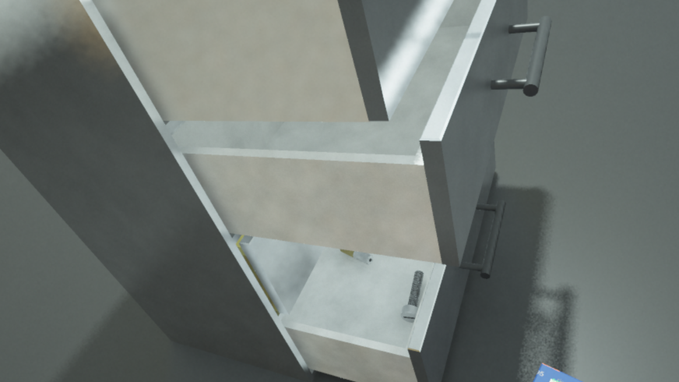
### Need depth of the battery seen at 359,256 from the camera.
Approx. 646 millimetres.

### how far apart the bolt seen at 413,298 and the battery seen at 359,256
Approx. 109 millimetres.

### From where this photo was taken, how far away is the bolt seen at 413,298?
Approx. 567 millimetres.

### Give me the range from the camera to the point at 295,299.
Approx. 480 millimetres.

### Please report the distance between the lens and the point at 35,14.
Approx. 288 millimetres.

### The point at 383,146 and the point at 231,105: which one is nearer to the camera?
The point at 231,105.

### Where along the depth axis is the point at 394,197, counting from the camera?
Approx. 296 millimetres.

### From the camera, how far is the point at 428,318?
Approx. 440 millimetres.

